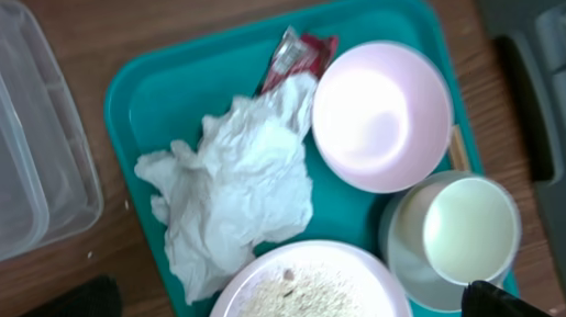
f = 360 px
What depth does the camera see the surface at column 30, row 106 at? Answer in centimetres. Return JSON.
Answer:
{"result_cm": 26.1}
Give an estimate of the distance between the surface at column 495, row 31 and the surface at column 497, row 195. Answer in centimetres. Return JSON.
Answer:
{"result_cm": 18.1}
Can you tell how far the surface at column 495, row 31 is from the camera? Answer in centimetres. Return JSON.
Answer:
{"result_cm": 34.2}
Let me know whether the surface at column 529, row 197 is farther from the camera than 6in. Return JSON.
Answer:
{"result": true}
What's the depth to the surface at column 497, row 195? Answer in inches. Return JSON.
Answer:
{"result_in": 10.1}
